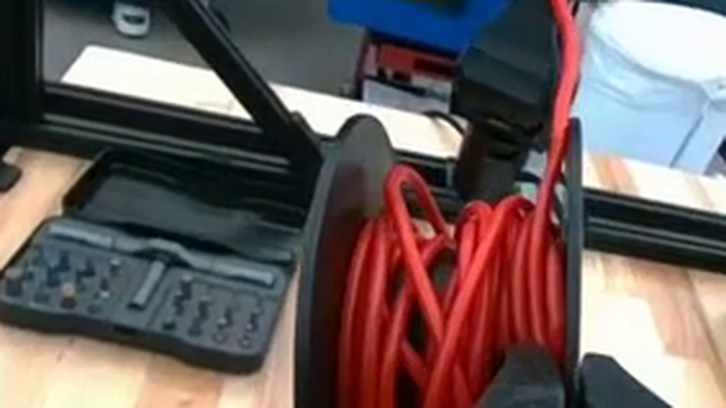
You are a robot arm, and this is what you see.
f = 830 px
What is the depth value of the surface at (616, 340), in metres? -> Approximately 0.595 metres
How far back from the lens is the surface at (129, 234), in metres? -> Approximately 0.565 metres
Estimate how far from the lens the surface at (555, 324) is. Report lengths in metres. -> Approximately 0.106 metres
